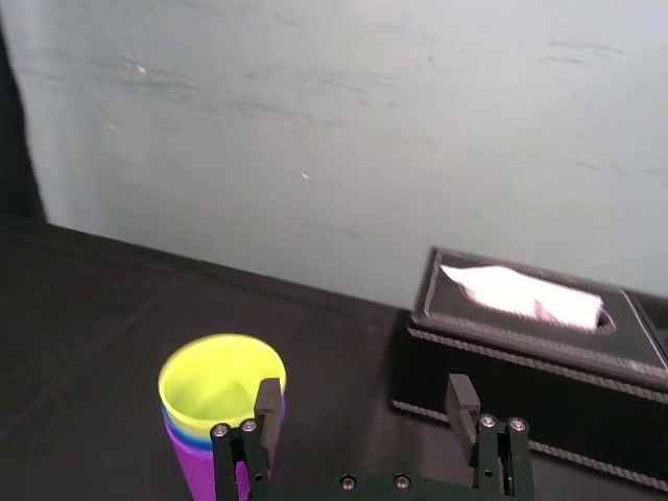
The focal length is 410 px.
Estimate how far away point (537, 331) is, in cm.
29.1
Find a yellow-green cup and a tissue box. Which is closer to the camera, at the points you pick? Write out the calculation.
Yellow-green cup: at (210, 380), depth ≈ 24.5 cm
Tissue box: at (588, 388), depth ≈ 26.9 cm
Depths: 24.5 < 26.9
Answer: yellow-green cup
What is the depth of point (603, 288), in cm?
35.2
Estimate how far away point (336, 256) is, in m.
0.763
